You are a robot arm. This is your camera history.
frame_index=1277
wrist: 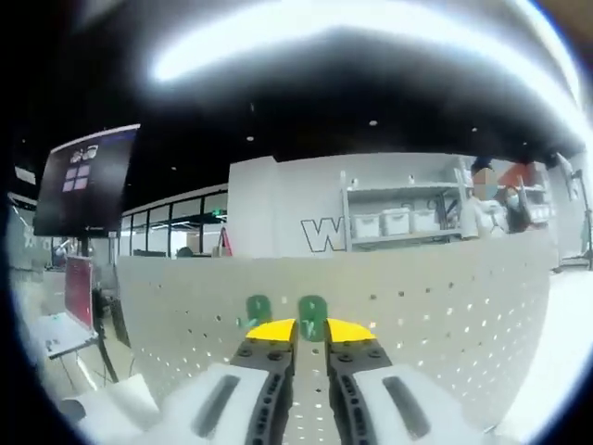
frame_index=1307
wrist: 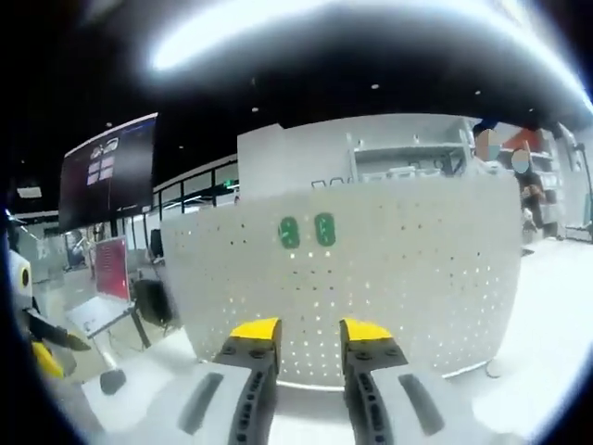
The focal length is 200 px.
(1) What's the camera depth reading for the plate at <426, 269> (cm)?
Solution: 23.2
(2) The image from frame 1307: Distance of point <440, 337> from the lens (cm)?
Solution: 23.0
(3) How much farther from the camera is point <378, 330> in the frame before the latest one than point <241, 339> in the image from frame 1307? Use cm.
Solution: 7.2
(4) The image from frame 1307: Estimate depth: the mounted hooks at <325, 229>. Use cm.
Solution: 26.2
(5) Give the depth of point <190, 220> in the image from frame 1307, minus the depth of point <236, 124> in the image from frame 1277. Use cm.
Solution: -176.8
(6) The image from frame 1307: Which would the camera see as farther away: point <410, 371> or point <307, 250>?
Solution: point <307, 250>
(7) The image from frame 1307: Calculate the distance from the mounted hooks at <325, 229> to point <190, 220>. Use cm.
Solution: 25.0
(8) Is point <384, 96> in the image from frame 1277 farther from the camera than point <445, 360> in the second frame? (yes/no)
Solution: yes
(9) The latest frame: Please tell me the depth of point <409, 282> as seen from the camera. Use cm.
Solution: 23.9
